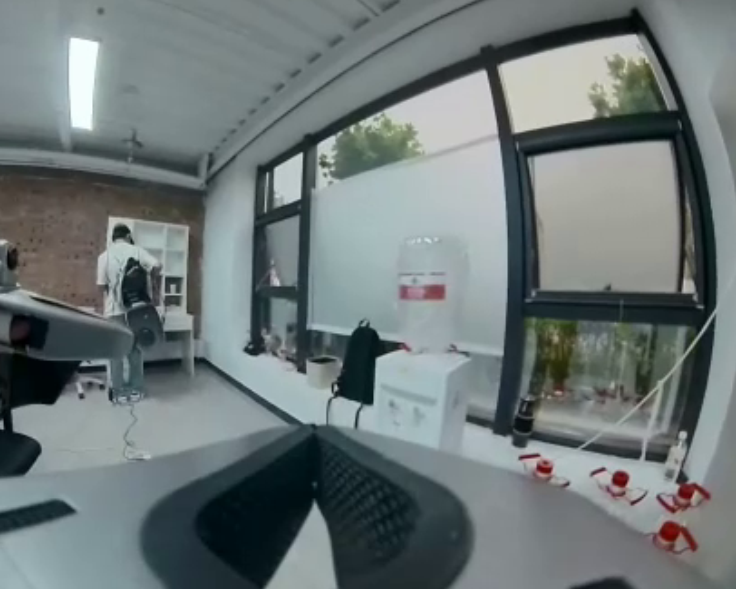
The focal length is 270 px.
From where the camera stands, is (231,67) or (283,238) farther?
(283,238)

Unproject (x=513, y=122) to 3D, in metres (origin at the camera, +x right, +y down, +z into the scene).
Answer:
(0.854, -0.953, 1.339)

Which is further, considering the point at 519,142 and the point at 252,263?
the point at 252,263

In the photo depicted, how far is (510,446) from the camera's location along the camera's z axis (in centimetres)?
121.4

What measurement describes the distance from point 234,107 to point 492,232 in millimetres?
2606

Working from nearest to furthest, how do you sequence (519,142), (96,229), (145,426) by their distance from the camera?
(519,142) → (145,426) → (96,229)

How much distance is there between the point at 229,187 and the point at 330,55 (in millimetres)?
1974

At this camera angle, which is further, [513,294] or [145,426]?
[145,426]

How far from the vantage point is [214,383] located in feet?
8.964

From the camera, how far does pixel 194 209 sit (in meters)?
3.274

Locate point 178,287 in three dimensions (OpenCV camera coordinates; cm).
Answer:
(-244.1, -8.8, 300.9)

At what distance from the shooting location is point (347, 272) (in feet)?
7.067

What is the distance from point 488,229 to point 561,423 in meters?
1.107

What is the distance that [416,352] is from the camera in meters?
1.053

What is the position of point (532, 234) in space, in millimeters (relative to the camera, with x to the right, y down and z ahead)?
(830, -292, 1292)

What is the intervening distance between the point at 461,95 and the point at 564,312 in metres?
1.441

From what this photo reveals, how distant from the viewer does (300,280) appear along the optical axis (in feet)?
7.874

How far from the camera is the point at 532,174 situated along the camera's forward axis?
1321mm

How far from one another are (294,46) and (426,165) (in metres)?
1.367

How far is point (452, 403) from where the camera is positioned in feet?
3.189

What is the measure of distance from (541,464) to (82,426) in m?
2.808

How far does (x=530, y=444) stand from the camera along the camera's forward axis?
47.64 inches

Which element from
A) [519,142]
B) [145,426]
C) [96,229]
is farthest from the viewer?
[96,229]
